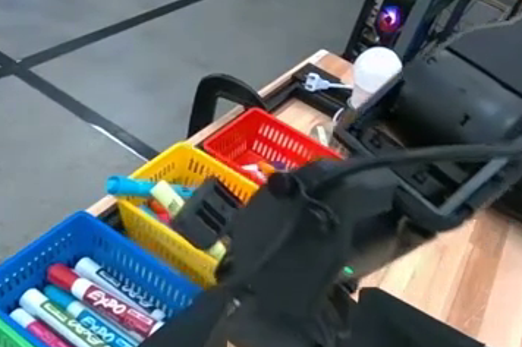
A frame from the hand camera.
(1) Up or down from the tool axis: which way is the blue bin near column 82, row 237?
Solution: down
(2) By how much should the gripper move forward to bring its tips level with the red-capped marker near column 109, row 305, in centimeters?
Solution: 24.1
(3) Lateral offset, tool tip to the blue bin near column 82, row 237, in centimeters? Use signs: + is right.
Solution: -16.1
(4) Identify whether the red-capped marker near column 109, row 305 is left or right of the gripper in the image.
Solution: left
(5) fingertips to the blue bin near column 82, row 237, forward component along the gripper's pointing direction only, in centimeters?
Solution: 29.2
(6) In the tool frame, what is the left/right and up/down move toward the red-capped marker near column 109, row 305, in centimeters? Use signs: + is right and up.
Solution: -12.7, -13.2
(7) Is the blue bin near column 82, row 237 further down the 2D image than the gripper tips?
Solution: no
